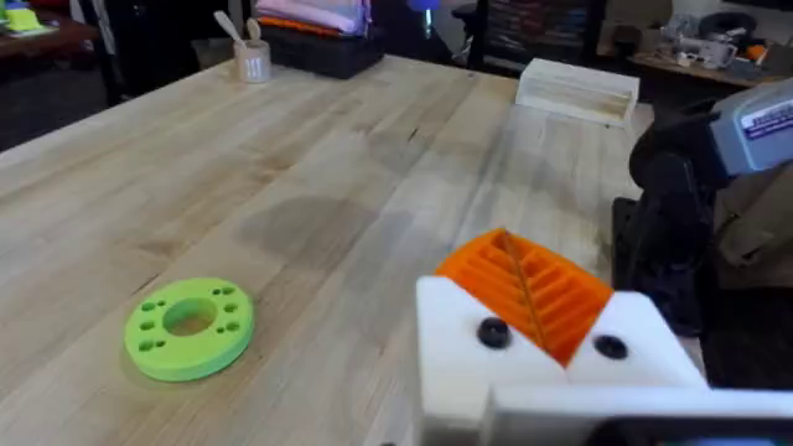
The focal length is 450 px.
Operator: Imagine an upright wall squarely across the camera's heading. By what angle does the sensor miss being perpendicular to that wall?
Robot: 54°.
